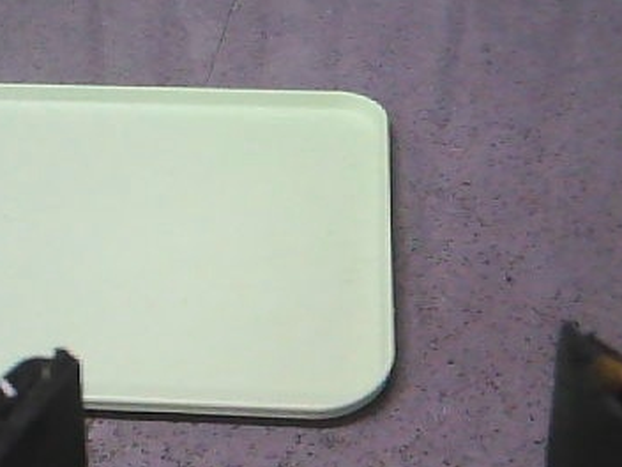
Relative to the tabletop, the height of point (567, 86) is 0.0 cm.
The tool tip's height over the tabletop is 20.2 cm.
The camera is 29.5 cm above the tabletop.
